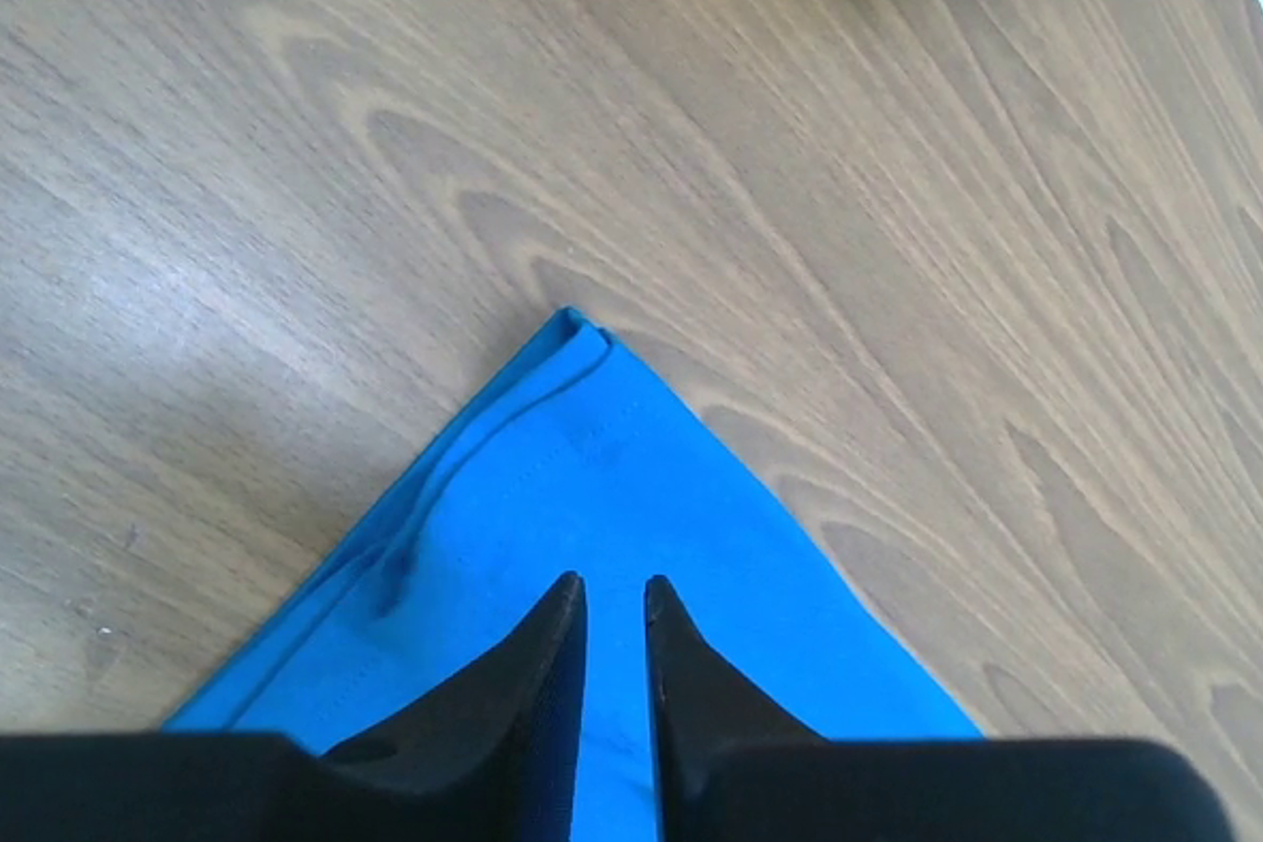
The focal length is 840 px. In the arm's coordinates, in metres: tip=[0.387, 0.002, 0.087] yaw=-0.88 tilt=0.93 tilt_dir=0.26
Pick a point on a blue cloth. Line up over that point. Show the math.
Blue cloth: pixel (578, 464)
Going straight down, the gripper lands at: (487, 553)
Offset right in the image ≈ 0.023 m
Offset up in the image ≈ 0.022 m
Image right, in the arm's axes = (cos(yaw), sin(yaw)) = (cos(-0.88), sin(-0.88)) = (0.637, -0.771)
Image up, in the arm's axes = (-sin(yaw), cos(yaw)) = (0.771, 0.637)
Move = offset right * image right + offset up * image up = 0.023 * (0.637, -0.771) + 0.022 * (0.771, 0.637) = (0.032, -0.004) m
Target = tip + move = (0.387, 0.002) + (0.032, -0.004) = (0.419, -0.002) m
Length of the move = sqrt(0.032^2 + (-0.004)^2) = 0.032 m
Lined up to begin with (within 0.02 m)? 0.032 >= 0.02, so no
